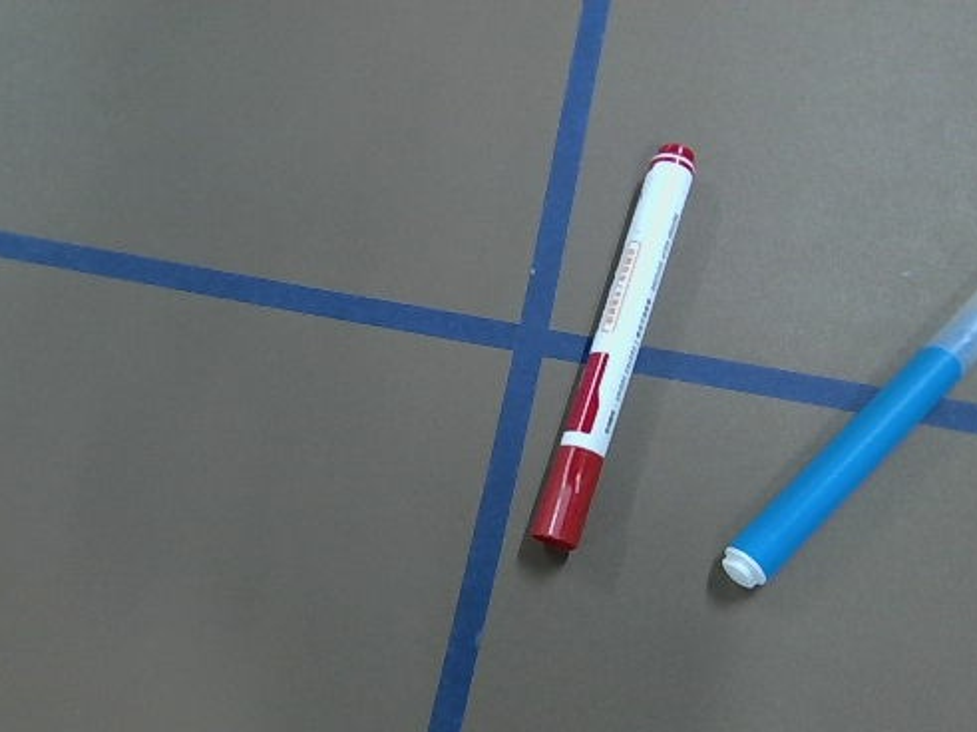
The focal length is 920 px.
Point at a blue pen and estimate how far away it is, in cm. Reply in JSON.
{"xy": [878, 428], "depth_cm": 28.4}
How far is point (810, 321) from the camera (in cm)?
30.7
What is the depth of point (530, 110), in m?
0.33
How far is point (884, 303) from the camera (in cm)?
30.6
